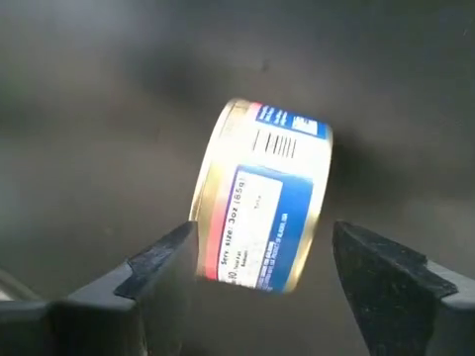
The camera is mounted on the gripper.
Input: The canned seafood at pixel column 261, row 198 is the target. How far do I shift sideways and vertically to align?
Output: Left 0.2 centimetres, up 0.9 centimetres
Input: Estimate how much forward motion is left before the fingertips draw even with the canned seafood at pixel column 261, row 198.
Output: 0.8 centimetres
